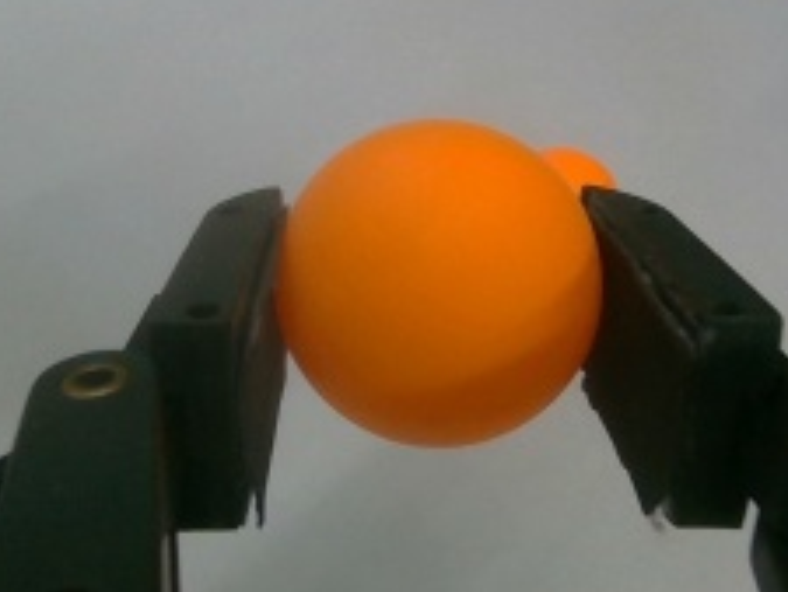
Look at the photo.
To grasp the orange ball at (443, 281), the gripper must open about 37 mm.
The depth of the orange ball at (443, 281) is 80 mm.
